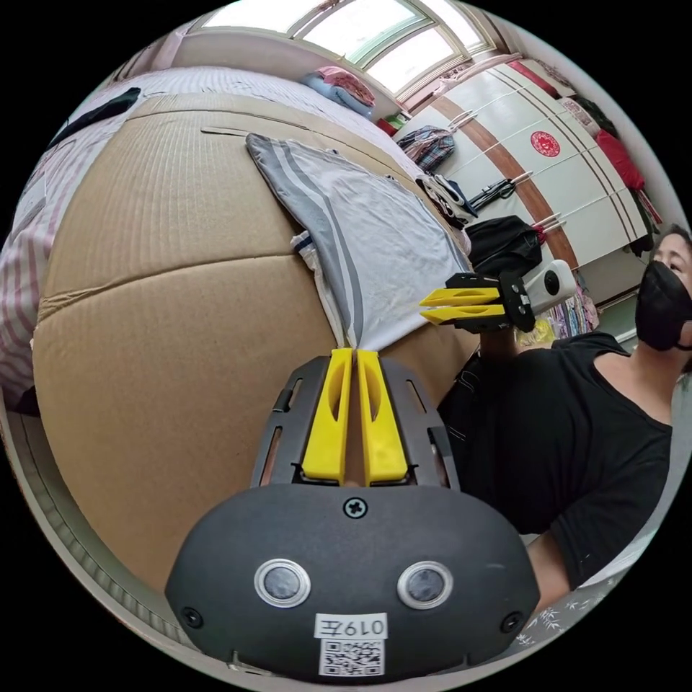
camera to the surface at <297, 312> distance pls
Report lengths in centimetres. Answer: About 18.4 cm
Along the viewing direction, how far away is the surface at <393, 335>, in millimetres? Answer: About 259 mm
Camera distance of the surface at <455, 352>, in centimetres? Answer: About 38.7 cm
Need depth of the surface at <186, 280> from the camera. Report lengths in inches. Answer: About 5.0 in
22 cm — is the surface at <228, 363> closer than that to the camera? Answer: Yes
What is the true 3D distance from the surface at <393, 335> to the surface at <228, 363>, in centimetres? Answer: About 19.5 cm
